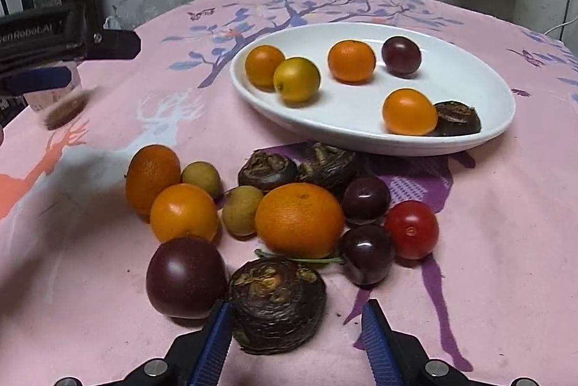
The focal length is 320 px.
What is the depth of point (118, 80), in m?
0.34
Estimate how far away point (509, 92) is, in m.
0.22
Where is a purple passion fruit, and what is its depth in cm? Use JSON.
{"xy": [185, 277], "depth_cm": 12.6}
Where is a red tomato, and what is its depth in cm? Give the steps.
Pixel: (411, 229)
Edge pixels: (402, 201), (424, 258)
Span in the image = sqrt((424 - 402)^2 + (258 - 201)^2) = 61 px
Physical span: about 3.0 cm
Distance = focal length * physical span / span in the image = 320 * 3.0 / 61 = 15.7 cm
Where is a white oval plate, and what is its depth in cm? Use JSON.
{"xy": [477, 82], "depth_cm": 26.0}
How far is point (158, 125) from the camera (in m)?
0.26
